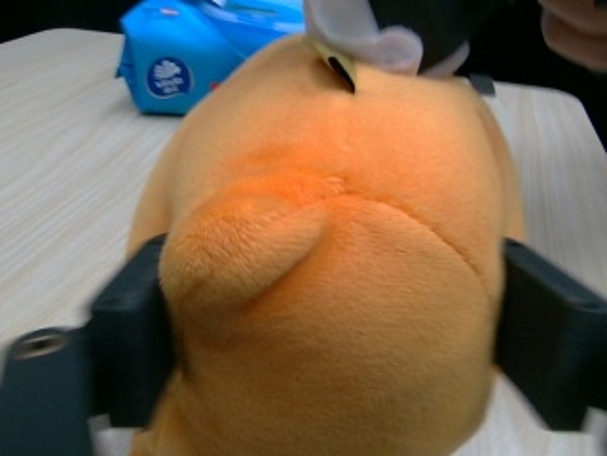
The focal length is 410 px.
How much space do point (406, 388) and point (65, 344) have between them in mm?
53

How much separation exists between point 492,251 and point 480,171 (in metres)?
0.014

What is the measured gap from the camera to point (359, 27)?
7.3cm

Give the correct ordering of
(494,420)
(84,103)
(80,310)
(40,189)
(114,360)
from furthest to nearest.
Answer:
(84,103)
(40,189)
(80,310)
(494,420)
(114,360)

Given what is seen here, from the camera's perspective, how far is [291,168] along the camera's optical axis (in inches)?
2.65

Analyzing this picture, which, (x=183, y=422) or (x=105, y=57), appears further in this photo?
(x=105, y=57)

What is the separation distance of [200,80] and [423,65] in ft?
0.767

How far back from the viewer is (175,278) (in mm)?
65

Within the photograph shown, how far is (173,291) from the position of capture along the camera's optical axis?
0.217 ft

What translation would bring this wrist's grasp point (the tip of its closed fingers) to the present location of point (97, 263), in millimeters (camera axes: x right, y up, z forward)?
(-104, -9, 77)

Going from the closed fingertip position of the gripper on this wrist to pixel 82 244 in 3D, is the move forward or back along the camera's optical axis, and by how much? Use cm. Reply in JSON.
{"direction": "forward", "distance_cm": 8.8}

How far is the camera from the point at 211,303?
0.064 metres

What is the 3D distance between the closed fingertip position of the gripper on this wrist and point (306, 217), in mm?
53

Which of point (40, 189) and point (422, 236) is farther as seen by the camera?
point (40, 189)

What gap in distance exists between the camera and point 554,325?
7.0 cm

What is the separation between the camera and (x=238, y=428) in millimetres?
71

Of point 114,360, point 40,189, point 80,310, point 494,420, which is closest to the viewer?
point 114,360

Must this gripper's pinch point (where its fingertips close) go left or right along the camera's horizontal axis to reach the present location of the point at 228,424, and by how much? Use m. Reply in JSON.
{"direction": "left", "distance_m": 0.020}

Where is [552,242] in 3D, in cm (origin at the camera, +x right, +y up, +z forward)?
(13.0, -0.7, 21.7)

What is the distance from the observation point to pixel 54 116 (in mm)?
310

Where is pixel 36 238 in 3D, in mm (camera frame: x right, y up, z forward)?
(-135, -5, 203)

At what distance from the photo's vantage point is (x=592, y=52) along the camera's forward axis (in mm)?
156

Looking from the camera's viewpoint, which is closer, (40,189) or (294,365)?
(294,365)

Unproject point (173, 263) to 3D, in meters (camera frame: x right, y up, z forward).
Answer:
(-0.021, -0.006, 0.065)

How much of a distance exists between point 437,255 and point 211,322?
3.7 centimetres

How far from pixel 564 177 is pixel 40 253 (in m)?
0.307

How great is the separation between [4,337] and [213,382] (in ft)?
0.445
